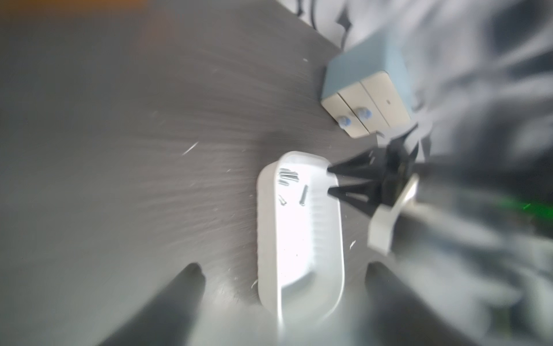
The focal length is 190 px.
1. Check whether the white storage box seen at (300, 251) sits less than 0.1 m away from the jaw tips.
Nope
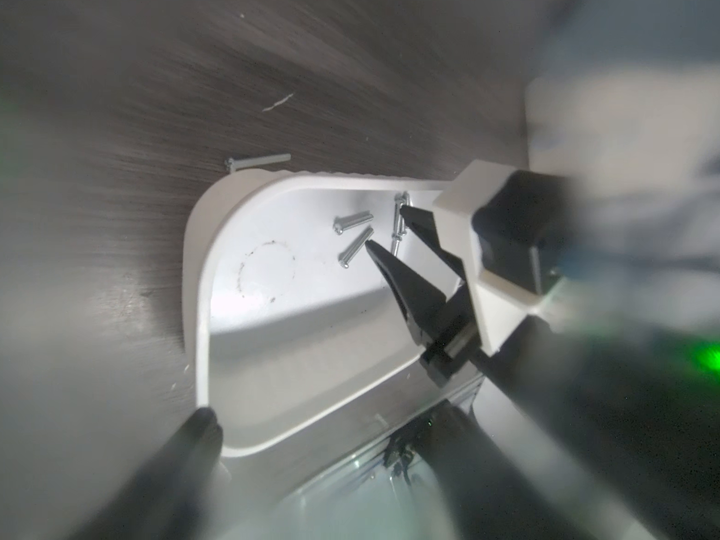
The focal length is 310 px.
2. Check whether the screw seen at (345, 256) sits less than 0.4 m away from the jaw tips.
Yep
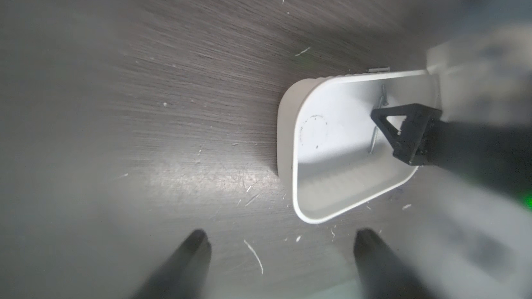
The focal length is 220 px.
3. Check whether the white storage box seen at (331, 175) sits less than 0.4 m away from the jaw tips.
Yep
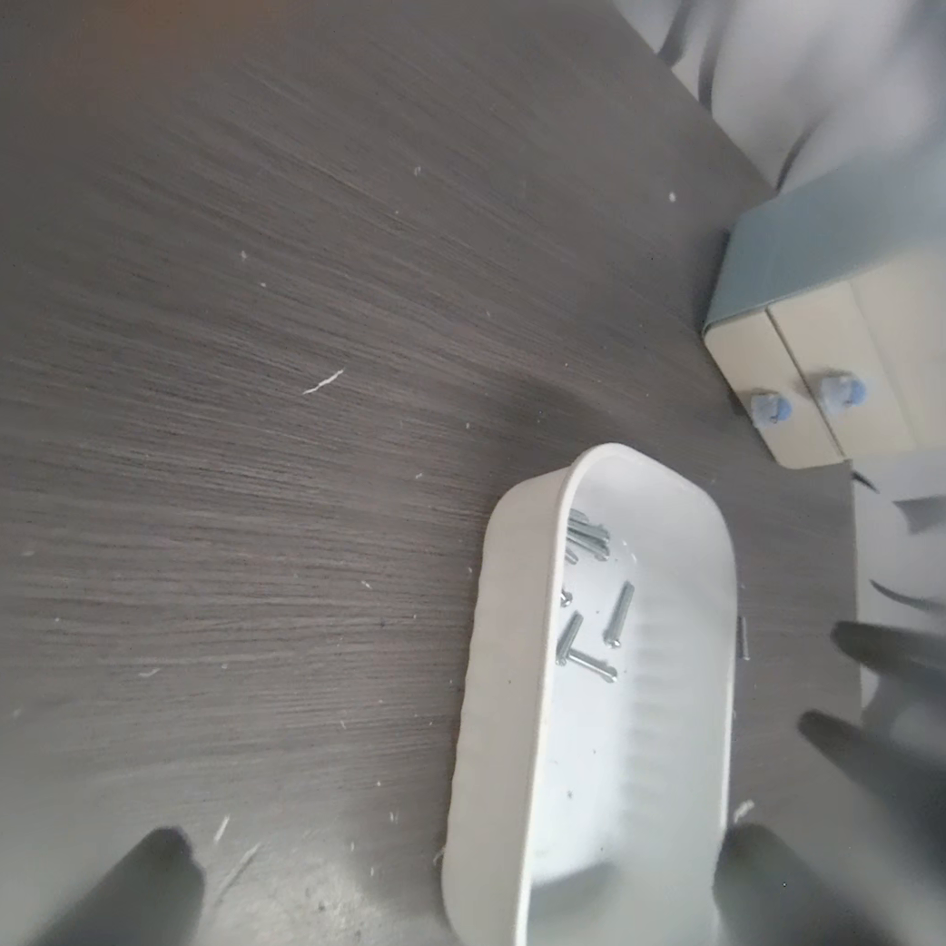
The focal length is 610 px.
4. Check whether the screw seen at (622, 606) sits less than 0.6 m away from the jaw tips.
Yep
